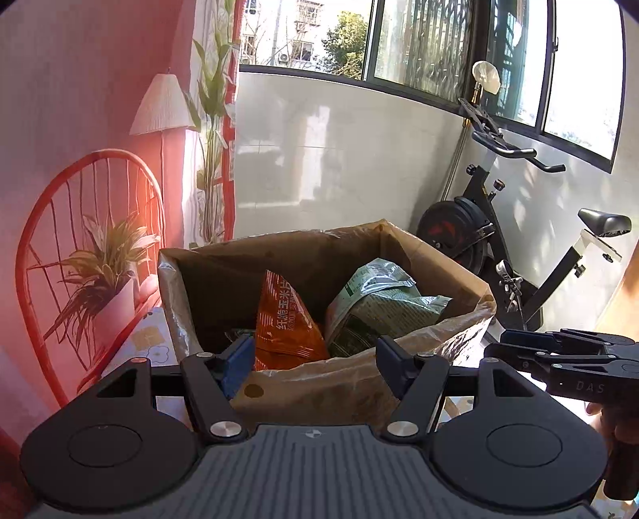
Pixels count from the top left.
**Check: the lined cardboard box at (320, 392) nearer than 230 millimeters to camera?**
yes

**what's the gap in depth from the orange snack bag at (286, 323) to the spot at (250, 258)
In mm, please.**
77 millimeters

**What's the range from the camera to the spot at (556, 225) in mm?**
1065 millimeters

**What depth would a depth sensor at the camera report for the spot at (172, 274) in mm?**
251 millimeters

**What's the distance from my viewpoint to the spot at (470, 319) in mm?**
251 millimeters

